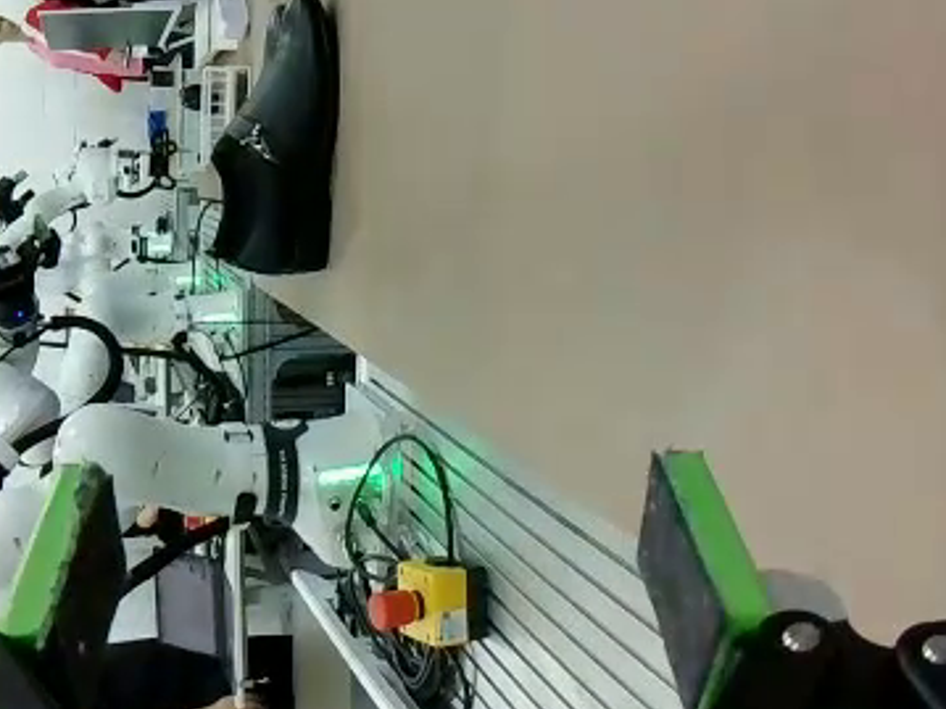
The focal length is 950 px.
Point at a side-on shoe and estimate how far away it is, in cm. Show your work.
Position in the image: (272, 133)
Edge pixels: (265, 275), (284, 4)
Size in the image = sqrt((284 - 265)**2 + (275 - 4)**2) = 272 px
Real size ~ 26.1 cm
Distance from the camera = focal length * real size / size in the image = 950 * 26.1 / 272 = 91.2 cm
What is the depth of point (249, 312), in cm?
220.1
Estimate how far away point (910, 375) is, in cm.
24.2
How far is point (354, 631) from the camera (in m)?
1.136
